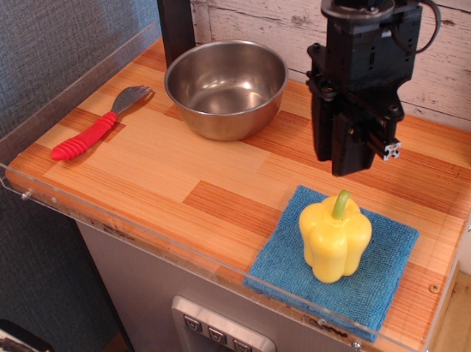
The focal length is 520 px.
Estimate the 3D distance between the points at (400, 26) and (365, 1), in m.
0.03
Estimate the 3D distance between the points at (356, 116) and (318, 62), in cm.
5.0
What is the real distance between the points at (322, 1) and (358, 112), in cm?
6.6
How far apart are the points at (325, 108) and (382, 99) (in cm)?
5.3
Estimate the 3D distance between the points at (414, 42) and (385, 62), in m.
0.02
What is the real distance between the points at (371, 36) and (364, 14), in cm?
1.8
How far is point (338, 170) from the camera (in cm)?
32.9
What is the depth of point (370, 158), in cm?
33.3
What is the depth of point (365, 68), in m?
0.30
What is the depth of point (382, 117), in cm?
30.8
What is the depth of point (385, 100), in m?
0.29
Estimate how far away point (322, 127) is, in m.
0.34
